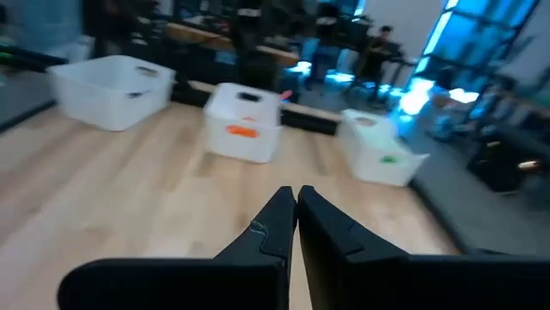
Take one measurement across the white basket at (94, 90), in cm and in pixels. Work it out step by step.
Real size ≈ 21.3 cm
Opposite edges: (59, 103), (172, 83)
Apparent size = √((172 − 59)² + (103 − 83)²) = 115 px
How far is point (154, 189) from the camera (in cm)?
40.6
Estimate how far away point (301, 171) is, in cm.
54.9
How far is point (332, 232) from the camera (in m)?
0.07
